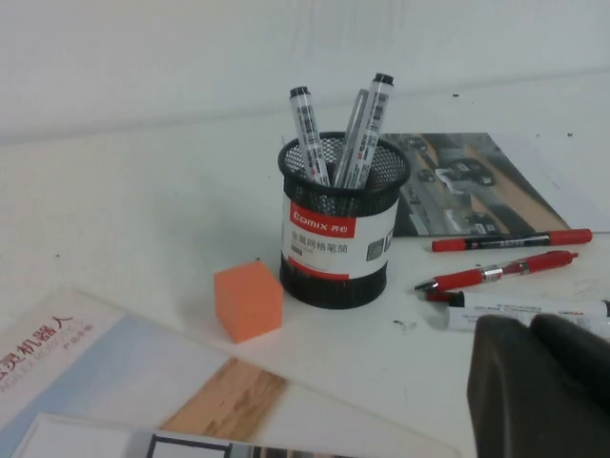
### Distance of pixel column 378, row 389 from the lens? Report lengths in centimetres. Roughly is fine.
Pixel column 378, row 389 appears at a camera distance of 37 cm.

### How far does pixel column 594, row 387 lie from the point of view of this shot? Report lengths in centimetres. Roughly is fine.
Seen from the camera, pixel column 594, row 387 lies at a depth of 8 cm.

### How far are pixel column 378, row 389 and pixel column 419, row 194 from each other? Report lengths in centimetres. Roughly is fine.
Between pixel column 378, row 389 and pixel column 419, row 194, the distance is 27 cm.

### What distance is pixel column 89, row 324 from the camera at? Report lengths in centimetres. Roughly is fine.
The photo places pixel column 89, row 324 at a depth of 42 cm.

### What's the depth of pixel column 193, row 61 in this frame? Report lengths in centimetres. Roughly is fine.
Along the camera's viewing axis, pixel column 193, row 61 is 68 cm out.

